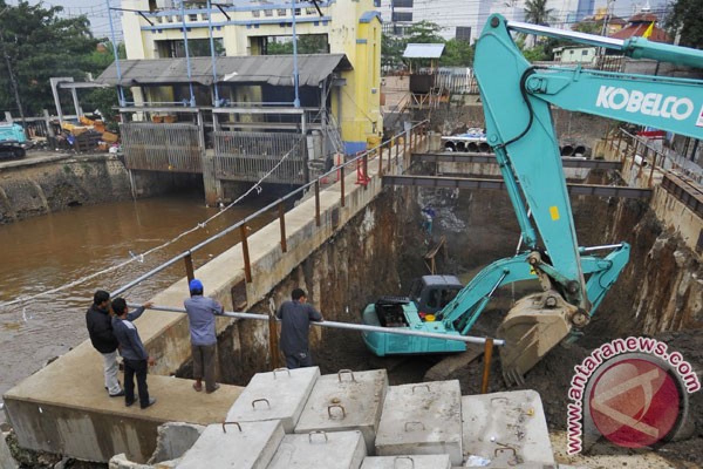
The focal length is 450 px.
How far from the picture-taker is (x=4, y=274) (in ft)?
47.4

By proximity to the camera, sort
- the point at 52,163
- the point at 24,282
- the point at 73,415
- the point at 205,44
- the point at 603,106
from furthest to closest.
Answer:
1. the point at 205,44
2. the point at 52,163
3. the point at 24,282
4. the point at 603,106
5. the point at 73,415

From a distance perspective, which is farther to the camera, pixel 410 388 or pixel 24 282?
pixel 24 282

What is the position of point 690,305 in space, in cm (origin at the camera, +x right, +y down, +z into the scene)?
(633, 133, 835)

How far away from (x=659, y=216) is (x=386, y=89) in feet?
94.3

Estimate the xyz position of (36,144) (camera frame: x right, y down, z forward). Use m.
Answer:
(-18.67, -5.32, 26.48)

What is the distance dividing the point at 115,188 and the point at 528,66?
21692 millimetres

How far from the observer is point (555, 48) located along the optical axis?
1501 inches

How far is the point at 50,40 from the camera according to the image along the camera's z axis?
2806 centimetres

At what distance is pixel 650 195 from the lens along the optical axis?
1152 cm

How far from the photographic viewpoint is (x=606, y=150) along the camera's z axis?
18500mm

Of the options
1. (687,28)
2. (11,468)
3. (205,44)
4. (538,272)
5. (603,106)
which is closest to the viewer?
(11,468)

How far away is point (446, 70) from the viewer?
3256 cm

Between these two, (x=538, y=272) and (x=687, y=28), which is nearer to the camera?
(x=538, y=272)

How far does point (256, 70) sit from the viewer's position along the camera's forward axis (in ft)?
66.5

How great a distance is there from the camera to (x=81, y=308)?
12.0m

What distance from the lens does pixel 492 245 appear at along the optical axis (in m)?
18.3

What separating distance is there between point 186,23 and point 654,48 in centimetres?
2234

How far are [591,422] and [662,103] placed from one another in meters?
3.65

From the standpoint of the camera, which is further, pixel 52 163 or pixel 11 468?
pixel 52 163

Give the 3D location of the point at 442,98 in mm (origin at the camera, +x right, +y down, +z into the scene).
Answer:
(5575, -8354, 27562)

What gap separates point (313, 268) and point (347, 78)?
14177mm

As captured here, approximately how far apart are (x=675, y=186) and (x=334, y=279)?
27.4ft
